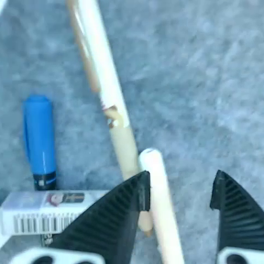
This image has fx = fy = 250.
The true length of the blue cap seen at 38,140, not its pixel size, is 4.0 cm.
For the blue cap seen at 38,140, the width is 1.5 cm.
The camera sees the cream pen seen at 104,88 at a depth of 11.4 cm.
